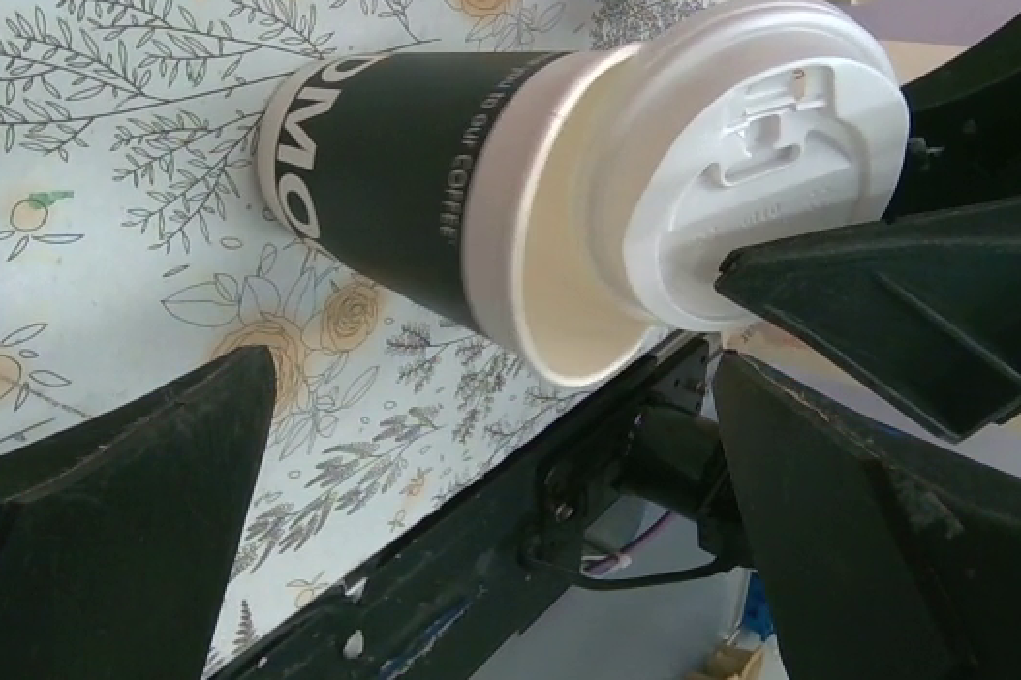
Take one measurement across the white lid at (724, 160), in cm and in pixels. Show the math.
Actual span ≈ 8.0 cm
Opposite edges: (595, 260), (877, 42)
Span in pixels = √((877 - 595)² + (260 - 42)²) = 356 px
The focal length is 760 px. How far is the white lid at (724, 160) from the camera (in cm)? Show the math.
Depth = focal length × actual span / span in pixels = 760 × 8.0 / 356 = 17.1 cm
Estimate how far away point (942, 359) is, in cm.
19.5
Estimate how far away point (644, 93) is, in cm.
16.2
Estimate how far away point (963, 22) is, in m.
0.543
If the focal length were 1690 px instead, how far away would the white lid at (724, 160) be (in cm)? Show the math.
Depth = focal length × actual span / span in pixels = 1690 × 8.0 / 356 = 38.0 cm
